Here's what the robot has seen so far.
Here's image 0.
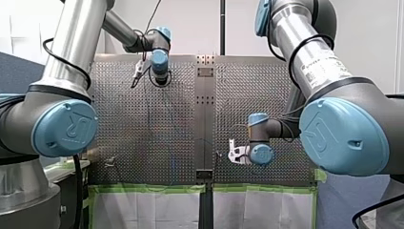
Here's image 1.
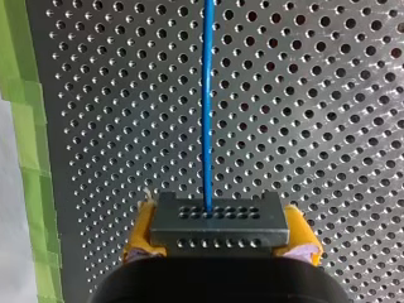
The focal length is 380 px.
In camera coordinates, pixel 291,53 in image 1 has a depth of 0.329m.
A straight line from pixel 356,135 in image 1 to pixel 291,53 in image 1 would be 0.097m long.
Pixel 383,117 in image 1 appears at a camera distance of 0.334m.
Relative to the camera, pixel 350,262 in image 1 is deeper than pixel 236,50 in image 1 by 0.065m.
